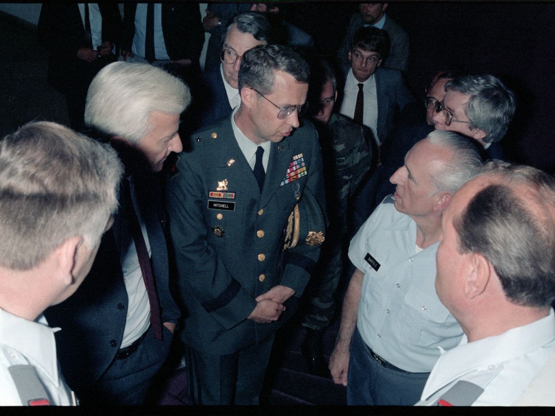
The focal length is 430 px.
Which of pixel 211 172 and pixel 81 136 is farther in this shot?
pixel 211 172

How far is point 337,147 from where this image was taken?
2.44 meters

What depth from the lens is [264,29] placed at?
7.83 ft

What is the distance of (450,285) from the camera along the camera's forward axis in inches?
47.5

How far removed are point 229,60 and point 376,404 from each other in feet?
6.00

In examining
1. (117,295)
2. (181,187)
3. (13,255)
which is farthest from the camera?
(181,187)

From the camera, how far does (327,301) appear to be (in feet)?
8.75

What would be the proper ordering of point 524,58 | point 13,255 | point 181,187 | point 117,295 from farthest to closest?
point 524,58 → point 181,187 → point 117,295 → point 13,255

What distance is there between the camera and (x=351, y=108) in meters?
2.99

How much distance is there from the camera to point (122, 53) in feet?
8.11

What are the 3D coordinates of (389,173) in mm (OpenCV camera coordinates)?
(611, -186, 2386)

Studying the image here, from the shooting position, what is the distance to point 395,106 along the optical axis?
2993mm

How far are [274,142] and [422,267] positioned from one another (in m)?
0.77

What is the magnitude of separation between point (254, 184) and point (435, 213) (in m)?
0.70

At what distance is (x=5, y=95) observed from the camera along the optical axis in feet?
6.36

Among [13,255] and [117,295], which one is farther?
[117,295]

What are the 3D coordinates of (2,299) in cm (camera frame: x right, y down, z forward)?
(-63, 21, 98)

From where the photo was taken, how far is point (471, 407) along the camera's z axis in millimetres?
1102

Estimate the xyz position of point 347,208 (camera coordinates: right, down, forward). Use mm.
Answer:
(487, 4, 3044)

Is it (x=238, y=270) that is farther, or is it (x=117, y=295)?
(x=238, y=270)

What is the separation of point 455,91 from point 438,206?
942 millimetres

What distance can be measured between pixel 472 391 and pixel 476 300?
0.23 m

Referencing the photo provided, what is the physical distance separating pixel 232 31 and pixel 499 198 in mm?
1783
